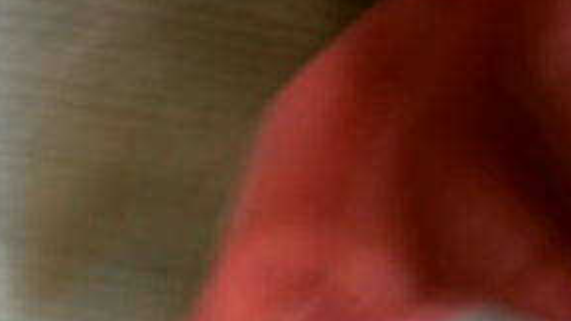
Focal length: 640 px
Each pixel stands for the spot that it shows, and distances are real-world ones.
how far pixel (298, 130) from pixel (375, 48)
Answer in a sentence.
distance from pixel (298, 130) to pixel (375, 48) is roughly 0.016 m
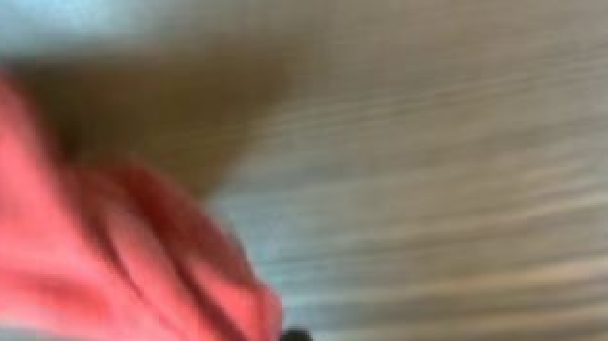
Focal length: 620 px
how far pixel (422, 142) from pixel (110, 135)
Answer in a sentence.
distance from pixel (422, 142) to pixel (110, 135) is roughly 0.159 m
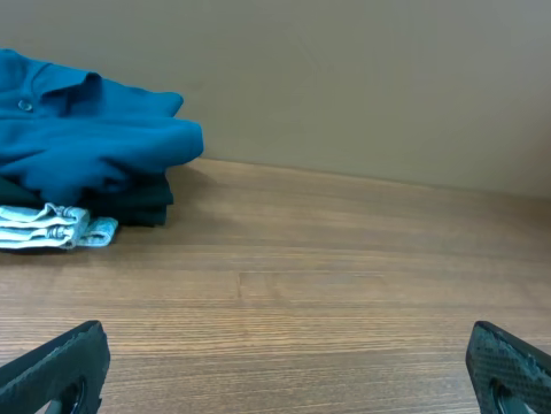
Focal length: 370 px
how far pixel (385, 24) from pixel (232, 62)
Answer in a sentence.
distance from pixel (385, 24) to pixel (232, 62) is roughly 0.233 m
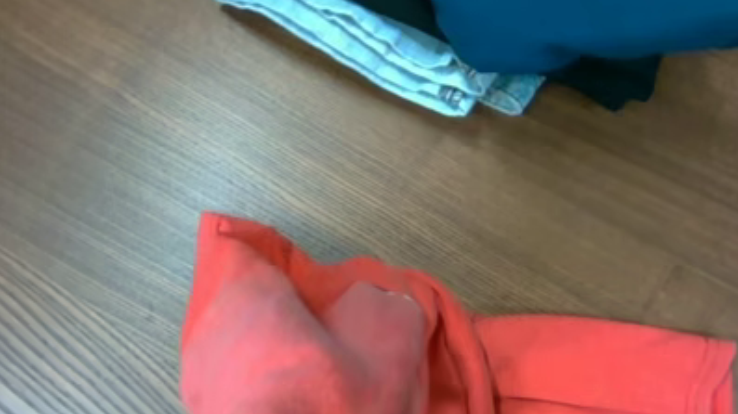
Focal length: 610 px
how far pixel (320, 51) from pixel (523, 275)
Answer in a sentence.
distance from pixel (320, 51) to pixel (523, 275) is roughly 0.202 m
